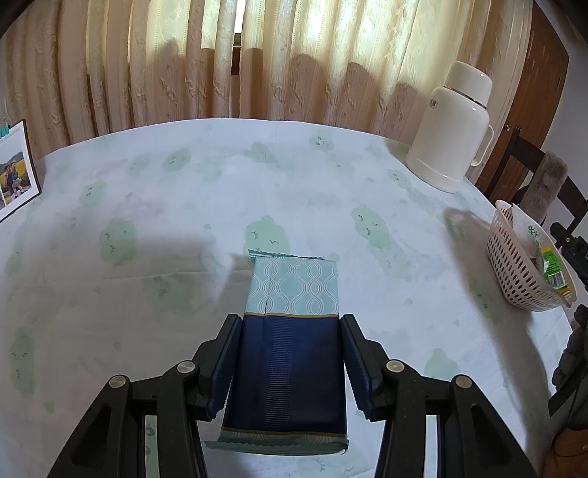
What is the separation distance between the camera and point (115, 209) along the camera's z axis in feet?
0.733

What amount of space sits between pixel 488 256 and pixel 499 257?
45mm

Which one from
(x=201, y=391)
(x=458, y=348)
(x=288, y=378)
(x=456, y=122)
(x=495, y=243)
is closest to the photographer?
(x=201, y=391)

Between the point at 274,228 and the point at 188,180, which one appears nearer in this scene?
the point at 274,228

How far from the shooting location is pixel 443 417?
0.053 meters

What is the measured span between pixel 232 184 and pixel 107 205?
0.528 ft

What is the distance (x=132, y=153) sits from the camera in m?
0.313

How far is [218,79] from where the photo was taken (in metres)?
0.617

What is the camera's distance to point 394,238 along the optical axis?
0.838ft

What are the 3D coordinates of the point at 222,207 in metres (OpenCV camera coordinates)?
(-0.075, -0.034, 0.248)

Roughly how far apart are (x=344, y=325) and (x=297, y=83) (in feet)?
2.896

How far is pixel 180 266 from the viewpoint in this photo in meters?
0.187

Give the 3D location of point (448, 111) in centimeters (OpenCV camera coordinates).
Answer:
(25.2, -21.6, 30.0)

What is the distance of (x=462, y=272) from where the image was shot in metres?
0.236

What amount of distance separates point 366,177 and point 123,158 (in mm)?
384

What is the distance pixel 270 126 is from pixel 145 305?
1.106 feet

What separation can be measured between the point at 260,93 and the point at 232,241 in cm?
70.2

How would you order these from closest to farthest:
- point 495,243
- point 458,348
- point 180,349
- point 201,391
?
1. point 201,391
2. point 180,349
3. point 458,348
4. point 495,243

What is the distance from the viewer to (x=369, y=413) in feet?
0.197

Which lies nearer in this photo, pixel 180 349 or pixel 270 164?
pixel 180 349

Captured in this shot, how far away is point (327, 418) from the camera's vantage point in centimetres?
7.4

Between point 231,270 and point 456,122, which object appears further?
point 456,122

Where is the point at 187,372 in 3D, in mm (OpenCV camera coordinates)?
(-36, 44, 67)
